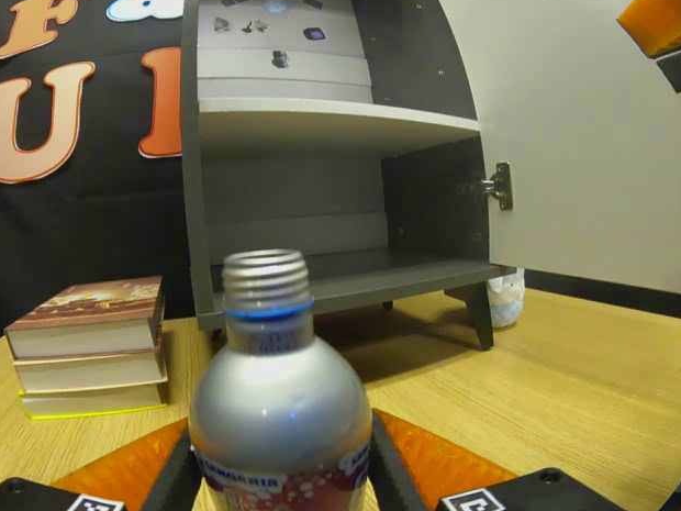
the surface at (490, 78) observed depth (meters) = 0.359
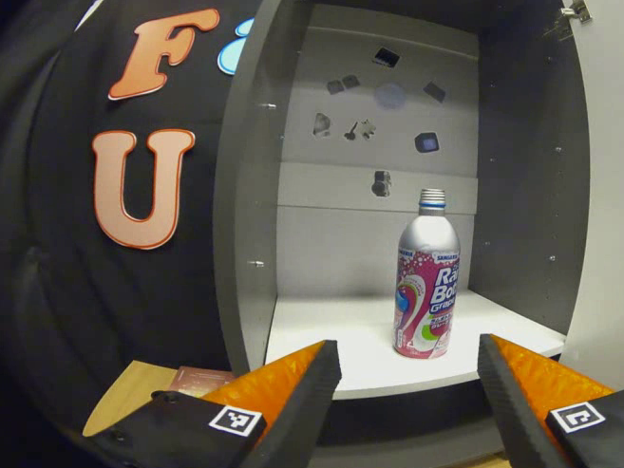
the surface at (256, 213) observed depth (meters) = 0.276
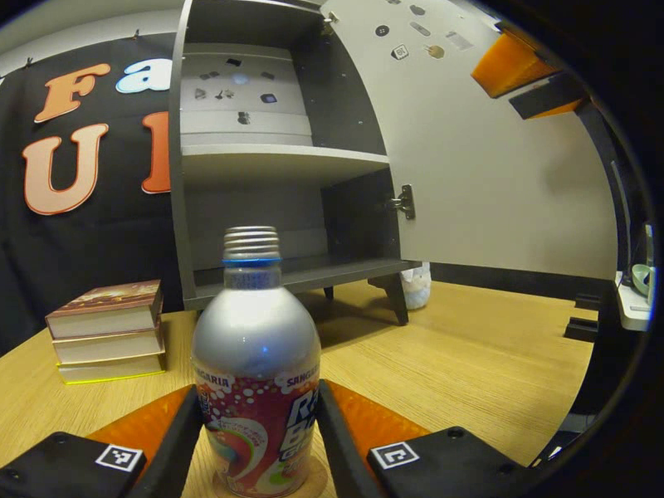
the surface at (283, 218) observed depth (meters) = 0.596
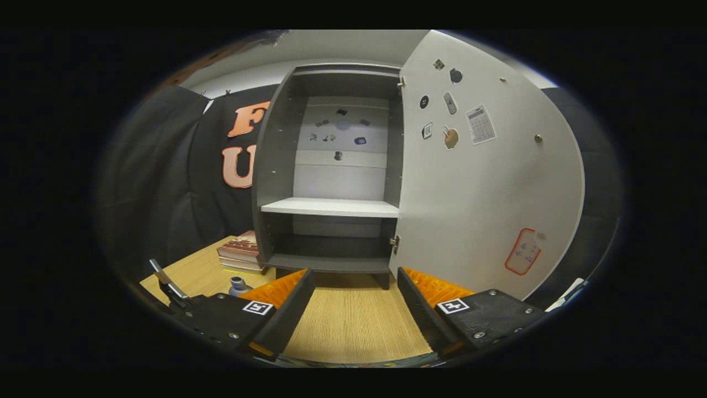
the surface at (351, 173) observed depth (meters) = 0.763
